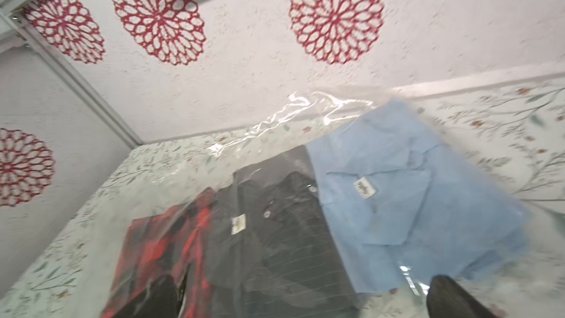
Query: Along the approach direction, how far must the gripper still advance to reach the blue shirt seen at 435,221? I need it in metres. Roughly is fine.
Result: 0.17
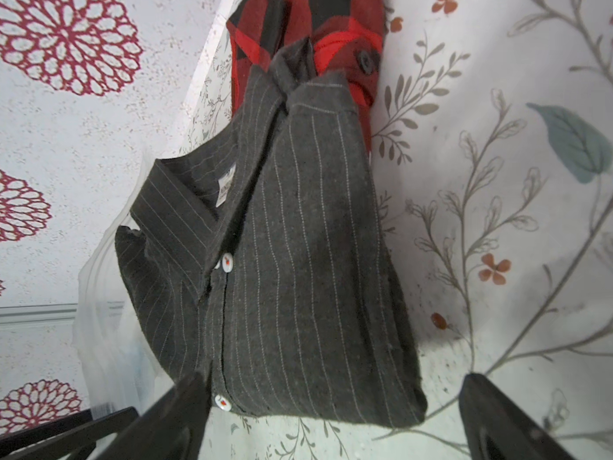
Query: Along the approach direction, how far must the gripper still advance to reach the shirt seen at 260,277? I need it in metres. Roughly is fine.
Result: 0.06
